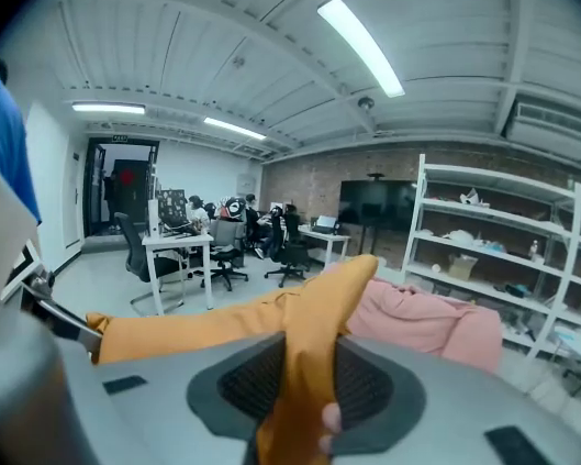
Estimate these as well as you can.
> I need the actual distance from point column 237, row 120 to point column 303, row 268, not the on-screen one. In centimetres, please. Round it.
The real-world distance between point column 237, row 120 and point column 303, row 268 is approximately 322 centimetres.
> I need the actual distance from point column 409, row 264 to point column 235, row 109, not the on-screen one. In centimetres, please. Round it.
The real-world distance between point column 409, row 264 and point column 235, row 109 is approximately 386 centimetres.
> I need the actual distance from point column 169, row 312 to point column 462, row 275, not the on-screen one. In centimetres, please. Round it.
The real-world distance between point column 169, row 312 and point column 462, row 275 is approximately 318 centimetres.
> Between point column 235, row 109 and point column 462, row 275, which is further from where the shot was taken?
Checking point column 462, row 275 against point column 235, row 109, the farther from the camera turns out to be point column 235, row 109.
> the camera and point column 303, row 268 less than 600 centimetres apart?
Yes.
